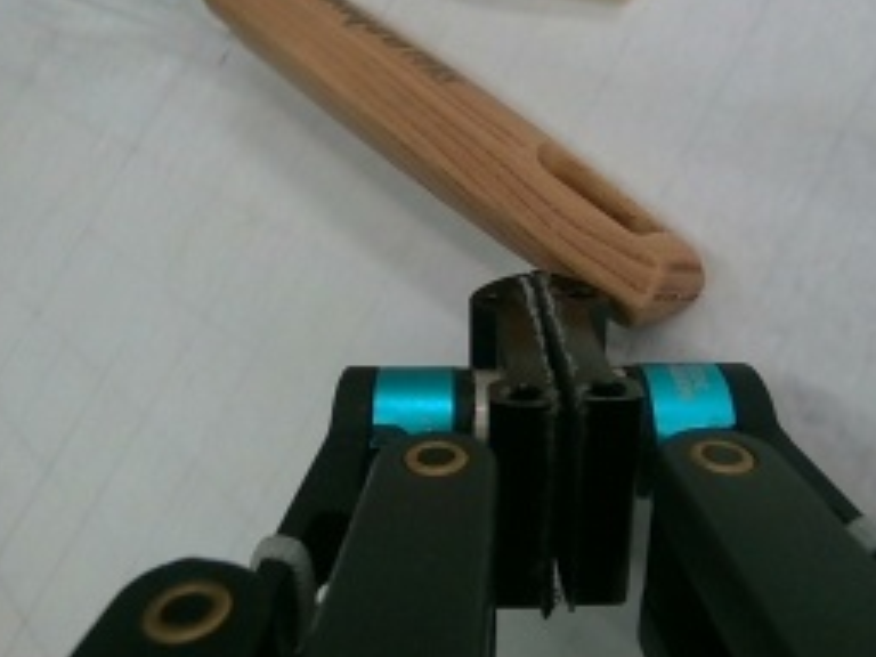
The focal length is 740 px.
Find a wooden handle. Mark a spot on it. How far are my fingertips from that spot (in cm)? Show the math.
Where the fingertips would meet: at (514, 366), depth: about 11.2 cm
Wooden handle: at (446, 131), depth: about 12.0 cm
Ahead = object depth - fingertip depth = 12.0 - 11.2 = 0.8 cm
Right of the fingertips: about -1.0 cm
Down from the fingertips: about -3.7 cm
Distance = sqrt(ahead^2 + right^2 + down^2) = sqrt(0.8^2 + (-1.0)^2 + (-3.7)^2) = 3.9 cm
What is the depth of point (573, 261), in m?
0.10
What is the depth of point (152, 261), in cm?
16.9
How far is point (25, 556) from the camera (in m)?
0.16
